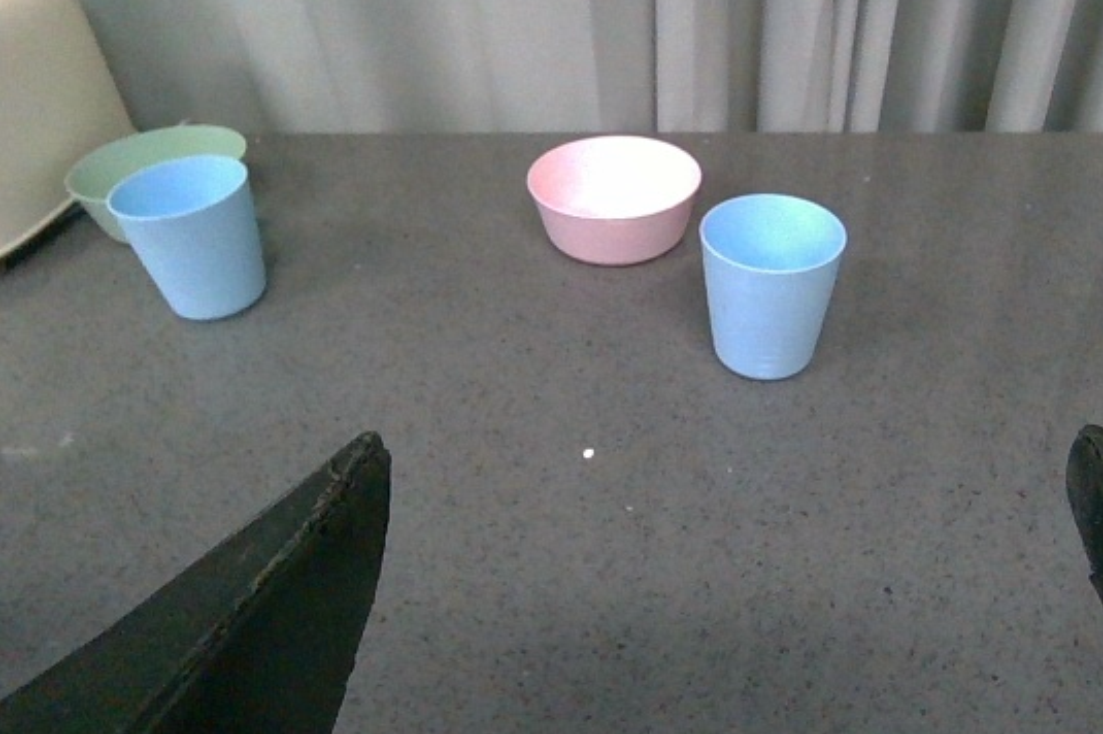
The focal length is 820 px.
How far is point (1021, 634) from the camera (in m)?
0.33
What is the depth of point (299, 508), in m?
0.08
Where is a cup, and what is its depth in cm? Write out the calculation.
Position in the image: (774, 248)
Opposite edges: (774, 194), (774, 378)
Size in pixels = 378 - 194 = 184 px
Actual size ≈ 10.5 cm
Depth = focal length × actual size / size in pixels = 820 × 10.5 / 184 = 46.8 cm
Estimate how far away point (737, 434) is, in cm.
42.7
